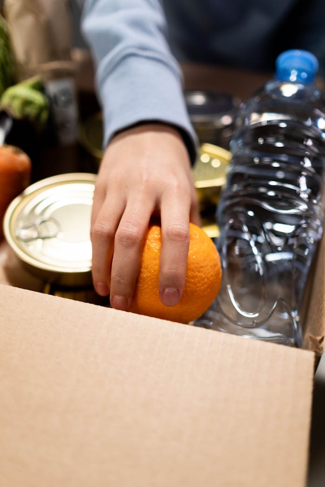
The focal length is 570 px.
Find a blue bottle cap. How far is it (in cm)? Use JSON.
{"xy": [296, 66], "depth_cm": 43.5}
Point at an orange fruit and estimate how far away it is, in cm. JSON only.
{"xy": [194, 278], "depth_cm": 35.0}
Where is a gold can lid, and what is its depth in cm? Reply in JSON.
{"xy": [54, 226], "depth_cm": 42.5}
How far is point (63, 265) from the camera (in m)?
0.393
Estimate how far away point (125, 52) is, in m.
0.474
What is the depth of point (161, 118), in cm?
43.4
